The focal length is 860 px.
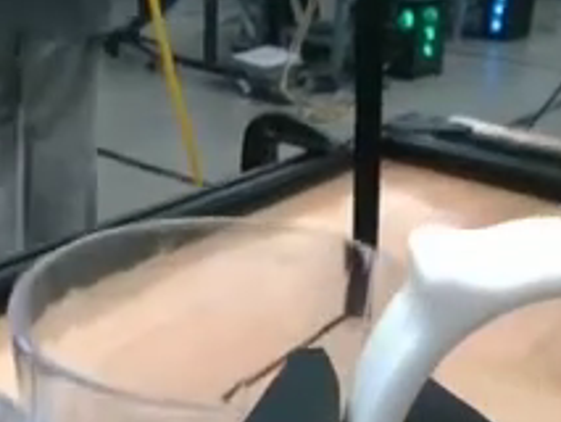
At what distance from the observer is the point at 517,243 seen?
0.080 meters

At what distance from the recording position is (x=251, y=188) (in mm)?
566

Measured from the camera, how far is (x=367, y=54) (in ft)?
0.983

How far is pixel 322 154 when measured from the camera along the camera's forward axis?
0.624 metres

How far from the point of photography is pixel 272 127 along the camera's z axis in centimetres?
64.6

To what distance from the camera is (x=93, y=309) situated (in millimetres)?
166

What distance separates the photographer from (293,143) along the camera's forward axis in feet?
2.085

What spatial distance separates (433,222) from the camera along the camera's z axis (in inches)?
22.27

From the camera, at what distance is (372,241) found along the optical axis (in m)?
0.317
